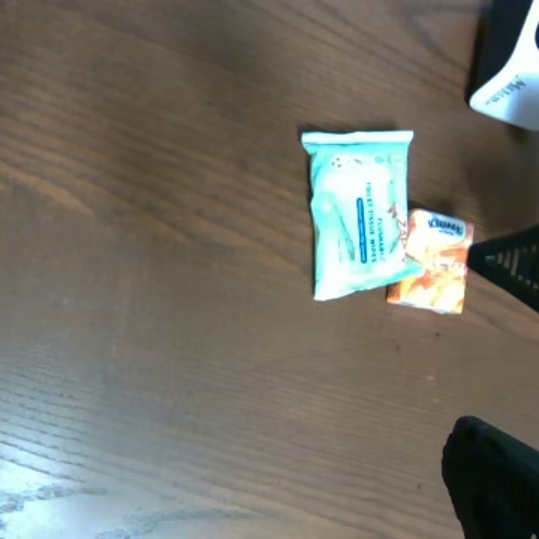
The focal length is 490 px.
how far do I still have to push forward to be even with the pale green packet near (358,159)
I need it in cm.
Approximately 29.9 centimeters.
Relative to where the hand is now, is the pale green packet left or right?
I'd say right.
